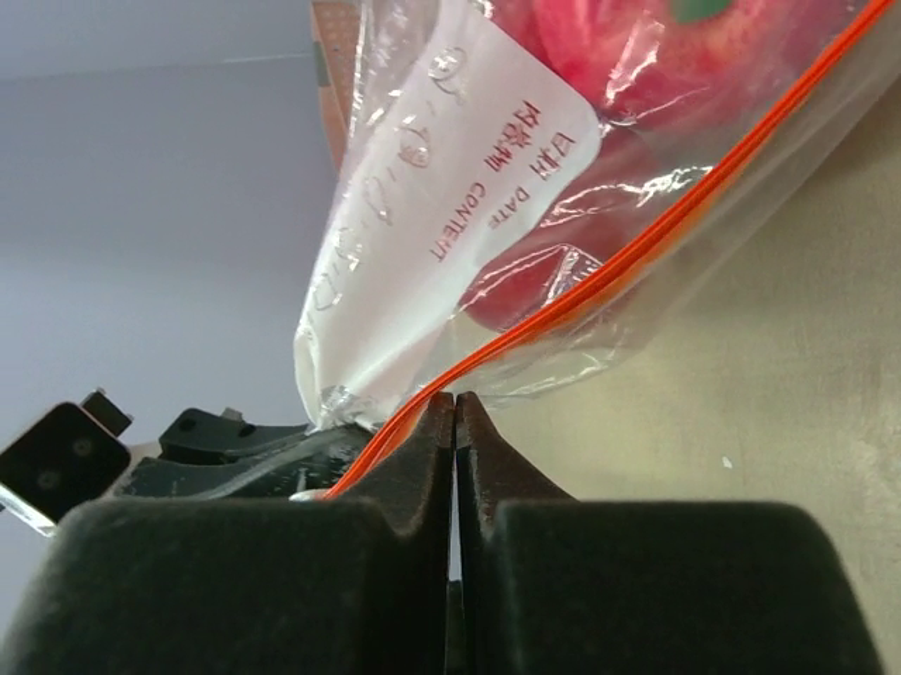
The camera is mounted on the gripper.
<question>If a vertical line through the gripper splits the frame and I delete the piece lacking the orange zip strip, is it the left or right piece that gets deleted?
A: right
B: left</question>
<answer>B</answer>
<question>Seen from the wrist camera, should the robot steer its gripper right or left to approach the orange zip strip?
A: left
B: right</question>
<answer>B</answer>
